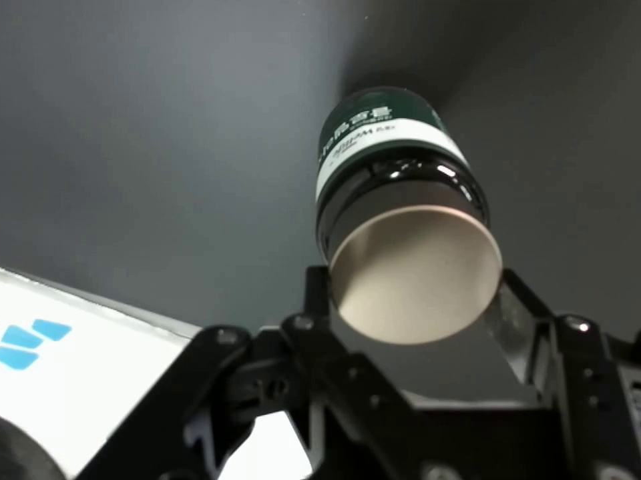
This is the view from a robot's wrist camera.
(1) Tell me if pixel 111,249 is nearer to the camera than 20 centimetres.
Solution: nope
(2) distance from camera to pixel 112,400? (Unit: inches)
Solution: 13.7 inches or so.
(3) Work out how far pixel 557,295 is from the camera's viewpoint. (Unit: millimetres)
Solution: I'd say 355 millimetres.
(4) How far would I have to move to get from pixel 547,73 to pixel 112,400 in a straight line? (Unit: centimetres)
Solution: Around 35.4 centimetres.
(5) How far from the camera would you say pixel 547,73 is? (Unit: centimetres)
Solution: Depth: 27.8 centimetres.
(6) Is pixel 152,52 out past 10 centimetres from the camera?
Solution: yep
